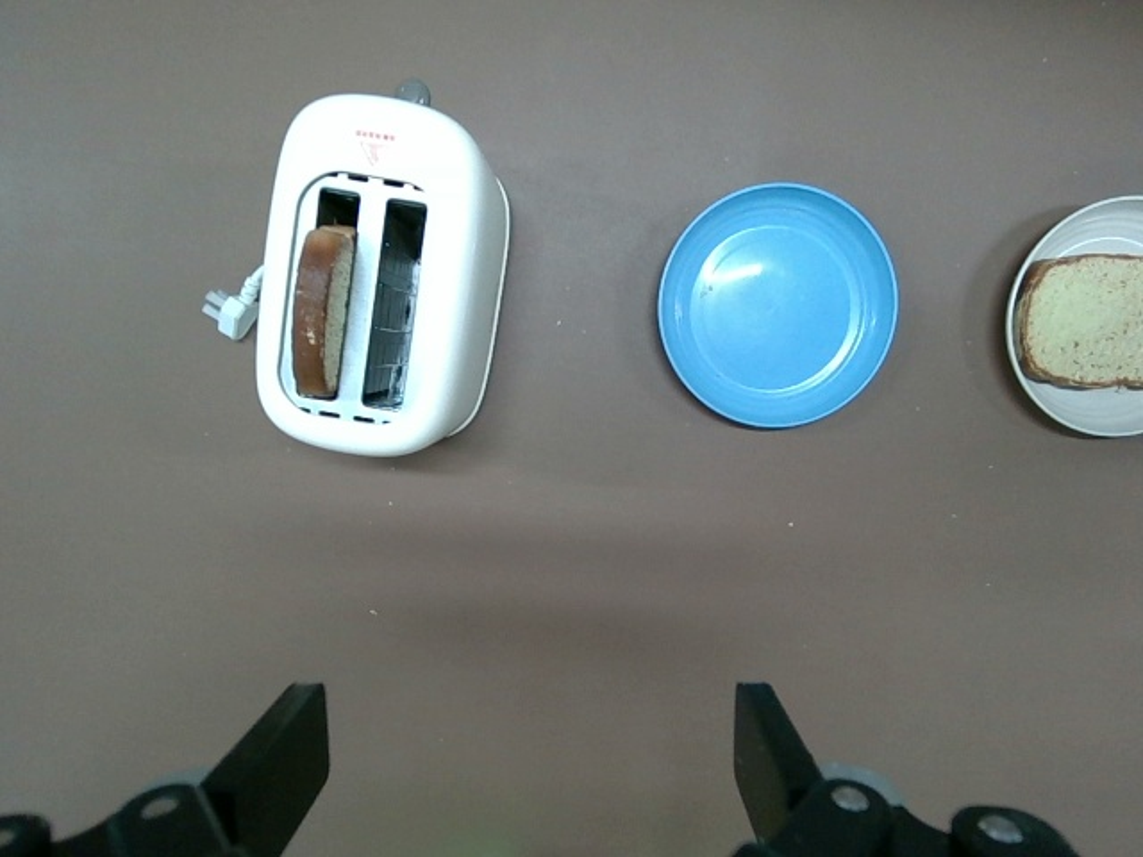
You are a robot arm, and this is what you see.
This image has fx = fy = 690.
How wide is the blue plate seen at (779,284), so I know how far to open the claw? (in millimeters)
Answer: 197 millimeters
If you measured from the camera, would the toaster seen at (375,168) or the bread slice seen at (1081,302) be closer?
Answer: the toaster
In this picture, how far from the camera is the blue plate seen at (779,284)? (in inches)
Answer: 22.9 inches
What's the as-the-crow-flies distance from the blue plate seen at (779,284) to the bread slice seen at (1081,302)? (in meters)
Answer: 0.249 meters
